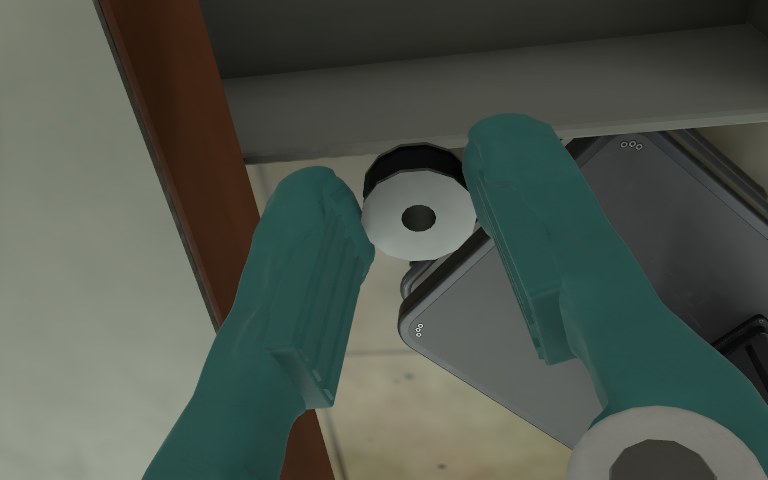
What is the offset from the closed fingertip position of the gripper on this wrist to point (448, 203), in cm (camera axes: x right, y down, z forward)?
(0.6, 0.2, -0.6)

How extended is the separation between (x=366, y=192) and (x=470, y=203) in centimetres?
2.1

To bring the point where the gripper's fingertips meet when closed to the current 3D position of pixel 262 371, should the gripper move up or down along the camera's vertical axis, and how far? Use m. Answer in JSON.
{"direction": "down", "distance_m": 0.027}

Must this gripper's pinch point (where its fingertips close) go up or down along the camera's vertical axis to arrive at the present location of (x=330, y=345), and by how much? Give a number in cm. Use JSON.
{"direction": "down", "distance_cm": 2.5}

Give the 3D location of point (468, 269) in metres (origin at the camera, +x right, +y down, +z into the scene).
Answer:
(0.099, 0.035, 0.774)

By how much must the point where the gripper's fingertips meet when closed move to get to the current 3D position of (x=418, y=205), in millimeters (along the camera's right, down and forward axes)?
(1, 2, 4)

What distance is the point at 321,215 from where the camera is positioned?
0.362 ft

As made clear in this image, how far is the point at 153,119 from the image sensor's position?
0.426ft

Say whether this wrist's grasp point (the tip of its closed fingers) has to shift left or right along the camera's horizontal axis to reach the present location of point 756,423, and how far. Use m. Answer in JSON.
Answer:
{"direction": "right", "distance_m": 0.030}

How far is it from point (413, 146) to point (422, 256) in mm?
21

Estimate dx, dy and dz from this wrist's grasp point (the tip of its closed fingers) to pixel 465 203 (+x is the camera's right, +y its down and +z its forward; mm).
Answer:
(9, 2, -6)

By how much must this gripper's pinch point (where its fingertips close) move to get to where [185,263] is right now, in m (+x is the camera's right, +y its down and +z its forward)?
(-0.050, 0.014, 0.024)

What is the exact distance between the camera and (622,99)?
186mm

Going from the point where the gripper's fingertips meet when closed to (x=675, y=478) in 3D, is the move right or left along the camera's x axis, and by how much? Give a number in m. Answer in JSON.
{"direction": "right", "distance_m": 0.021}

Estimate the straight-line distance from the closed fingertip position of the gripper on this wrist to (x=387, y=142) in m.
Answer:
0.065

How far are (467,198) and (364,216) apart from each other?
19 mm

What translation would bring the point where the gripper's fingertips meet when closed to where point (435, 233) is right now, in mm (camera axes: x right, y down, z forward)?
(4, 8, -2)

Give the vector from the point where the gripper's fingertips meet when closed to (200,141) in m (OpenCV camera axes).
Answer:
(-0.048, -0.014, 0.028)

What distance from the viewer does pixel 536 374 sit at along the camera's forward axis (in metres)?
0.856

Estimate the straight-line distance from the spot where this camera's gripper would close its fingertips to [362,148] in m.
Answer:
0.067
